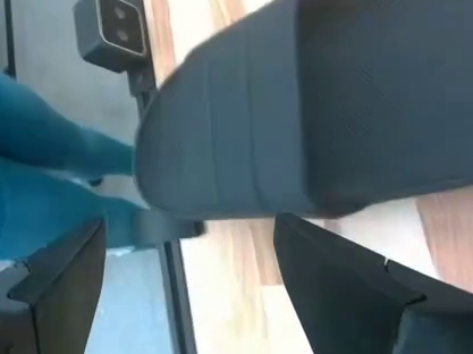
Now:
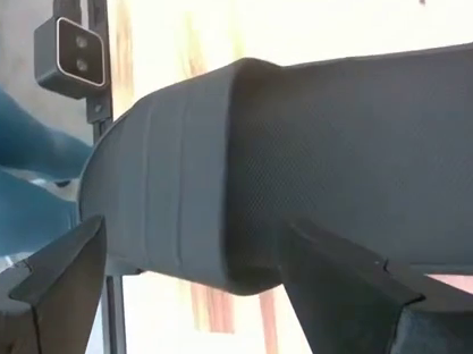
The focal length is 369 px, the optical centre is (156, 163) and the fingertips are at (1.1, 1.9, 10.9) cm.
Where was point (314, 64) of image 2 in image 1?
out of view
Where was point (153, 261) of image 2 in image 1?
[230, 209]
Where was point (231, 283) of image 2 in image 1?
[321, 209]
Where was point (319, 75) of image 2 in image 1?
out of view
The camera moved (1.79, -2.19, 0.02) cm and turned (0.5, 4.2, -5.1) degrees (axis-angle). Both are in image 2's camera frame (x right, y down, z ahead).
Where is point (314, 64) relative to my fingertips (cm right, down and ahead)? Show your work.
Match in image 1: out of view, so can't triangulate
Estimated depth ≈ 15.1 cm
Right of the camera = (x − centre x) × depth / focal length = (314 − 156) × 15.1 / 369 = 6.5 cm
Down from the camera = (y − centre y) × depth / focal length = (64 − 163) × 15.1 / 369 = -4.1 cm
From the fingertips = (right, down, depth) − fingertips = (6.5, -4.1, 15.1) − (1.1, 1.9, 10.9) = (5.4, -6.0, 4.2) cm
Between the fingers? no
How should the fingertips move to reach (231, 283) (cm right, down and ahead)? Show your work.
Match in image 1: (321, 209)
Lens distortion: small
With the camera's turn undone = (321, 209) rotated by (-0.5, -4.2, 5.1) degrees = (285, 224)
Disparity in y = 224 − 283 = -59 px
Pixels from centre = 224 − 163 = 61 px
Depth = (focal length × move down − pixels from centre × move ahead) / disparity = (369 × (-2.19) − 61 × 0.02) / (-59) = (-808.11 − 1.22) / (-59) = -809.33 / (-59) = 13.7 cm
Right of the camera = (x − centre x) × depth / focal length = (231 − 156) × 13.7 / 369 = 2.8 cm
Down from the camera = (y − centre y) × depth / focal length = (283 − 163) × 13.7 / 369 = 4.5 cm
From the fingertips = (right, down, depth) − fingertips = (2.8, 4.5, 13.7) − (1.1, 1.9, 10.9) = (1.7, 2.6, 2.8) cm
Between the fingers? no
